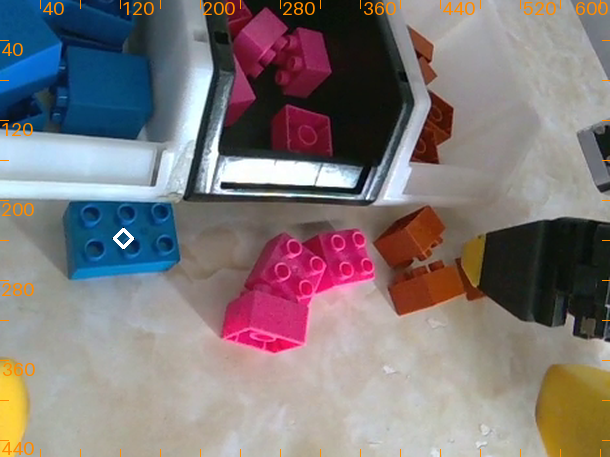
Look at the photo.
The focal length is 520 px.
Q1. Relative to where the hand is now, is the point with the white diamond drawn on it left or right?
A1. Left

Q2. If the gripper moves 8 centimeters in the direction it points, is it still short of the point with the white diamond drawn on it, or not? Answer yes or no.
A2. Yes

